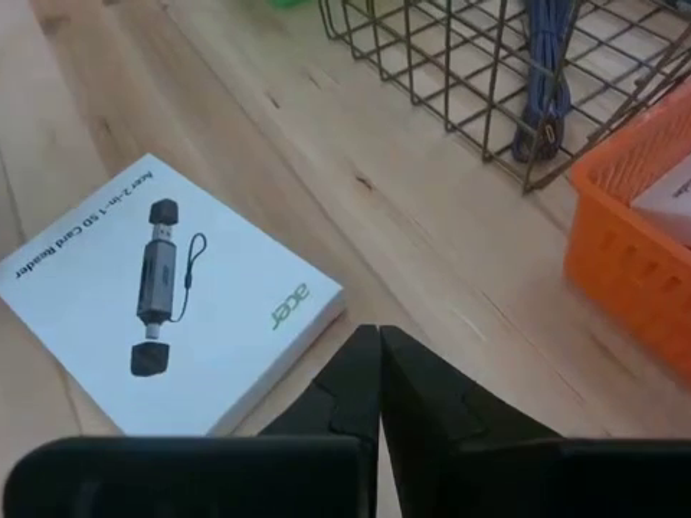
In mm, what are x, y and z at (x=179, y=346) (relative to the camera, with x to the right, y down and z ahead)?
(-58, 30, 160)

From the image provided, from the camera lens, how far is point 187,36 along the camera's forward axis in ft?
0.958

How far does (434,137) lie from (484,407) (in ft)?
0.622

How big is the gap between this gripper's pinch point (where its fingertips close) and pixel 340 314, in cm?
7.4

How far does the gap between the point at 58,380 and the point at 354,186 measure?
145mm

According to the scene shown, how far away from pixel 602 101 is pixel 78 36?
1.050 feet

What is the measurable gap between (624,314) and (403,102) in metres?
0.150

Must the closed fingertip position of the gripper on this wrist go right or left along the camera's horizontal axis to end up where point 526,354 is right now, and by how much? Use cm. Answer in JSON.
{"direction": "right", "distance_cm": 5.8}

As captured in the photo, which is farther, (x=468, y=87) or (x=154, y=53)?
(x=154, y=53)

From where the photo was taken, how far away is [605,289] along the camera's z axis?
0.167 metres

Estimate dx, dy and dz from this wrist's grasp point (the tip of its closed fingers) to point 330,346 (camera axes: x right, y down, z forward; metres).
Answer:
(-0.014, 0.014, 0.066)

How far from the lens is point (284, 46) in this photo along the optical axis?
28.3cm

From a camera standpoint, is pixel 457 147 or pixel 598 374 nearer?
pixel 598 374

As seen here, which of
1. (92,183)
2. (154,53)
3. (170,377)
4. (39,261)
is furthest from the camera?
(154,53)

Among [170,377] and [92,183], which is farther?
[92,183]

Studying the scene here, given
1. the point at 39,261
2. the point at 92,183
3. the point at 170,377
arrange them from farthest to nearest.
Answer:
the point at 92,183, the point at 39,261, the point at 170,377

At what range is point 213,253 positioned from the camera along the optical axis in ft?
0.593

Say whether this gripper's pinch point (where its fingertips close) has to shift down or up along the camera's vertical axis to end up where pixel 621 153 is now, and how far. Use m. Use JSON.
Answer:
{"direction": "up", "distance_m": 0.053}

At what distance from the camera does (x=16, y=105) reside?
0.853 feet

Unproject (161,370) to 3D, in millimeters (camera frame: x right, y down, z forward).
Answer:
(-62, 38, 155)

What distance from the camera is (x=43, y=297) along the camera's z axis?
17.4 cm

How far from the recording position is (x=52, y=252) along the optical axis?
18.6cm

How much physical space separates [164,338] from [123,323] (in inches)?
0.71

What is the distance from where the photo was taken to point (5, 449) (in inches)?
6.16

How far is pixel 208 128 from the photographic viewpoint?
0.244m

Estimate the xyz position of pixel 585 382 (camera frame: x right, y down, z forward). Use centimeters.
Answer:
(8.4, 4.3, 16.5)
